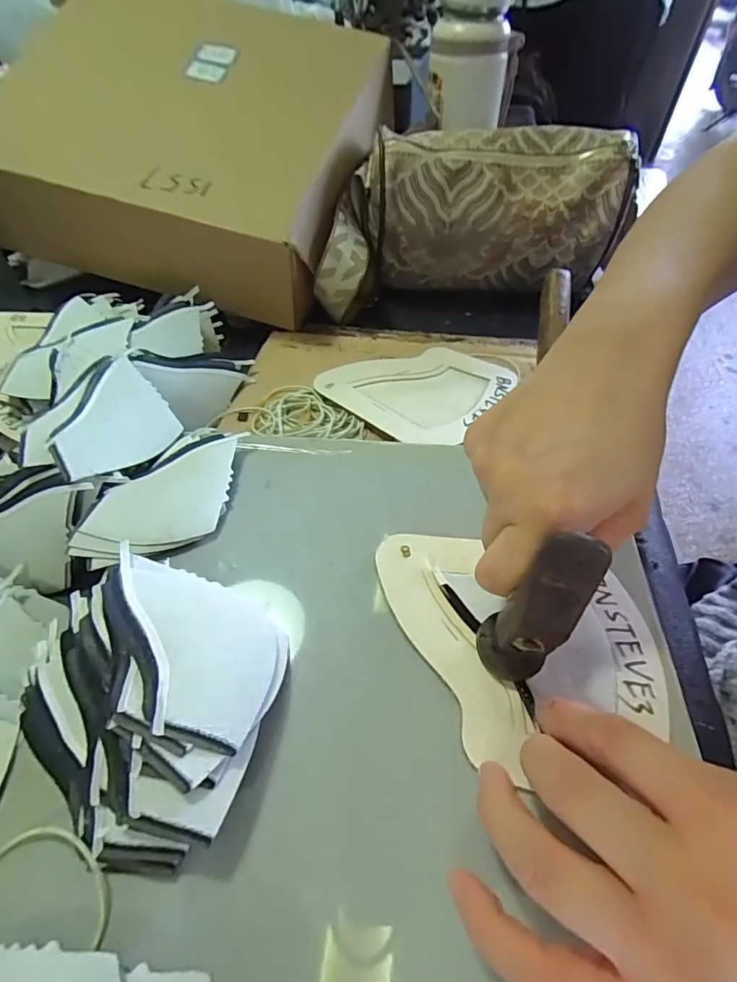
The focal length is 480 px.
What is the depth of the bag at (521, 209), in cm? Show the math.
Edges: (371, 207), (635, 210)
Actual size ≈ 24.4 cm
Apparent size = sqrt((635 - 371)^2 + (210 - 207)^2) = 264 px
Depth = focal length * actual size / apparent size = 480 * 24.4 / 264 = 44.4 cm
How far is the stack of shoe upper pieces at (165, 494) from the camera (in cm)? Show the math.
Edges: (69, 555), (234, 460)
Actual size ≈ 11.3 cm
Apparent size = sqrt((234 - 69)^2 + (555 - 460)^2) = 190 px
Depth = focal length * actual size / apparent size = 480 * 11.3 / 190 = 28.5 cm
